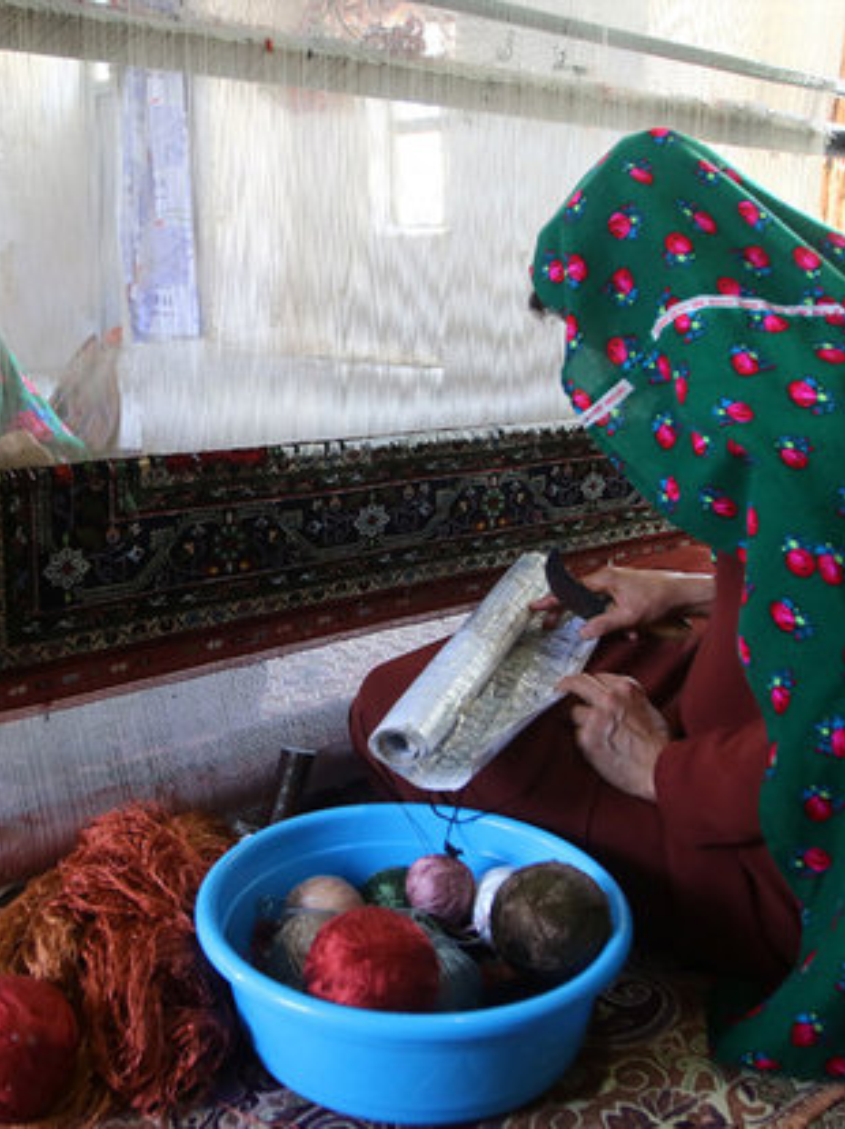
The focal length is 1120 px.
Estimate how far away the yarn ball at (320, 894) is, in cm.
120.4
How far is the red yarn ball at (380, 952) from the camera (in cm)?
103.4
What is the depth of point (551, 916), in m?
1.11
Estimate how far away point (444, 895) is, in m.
1.24
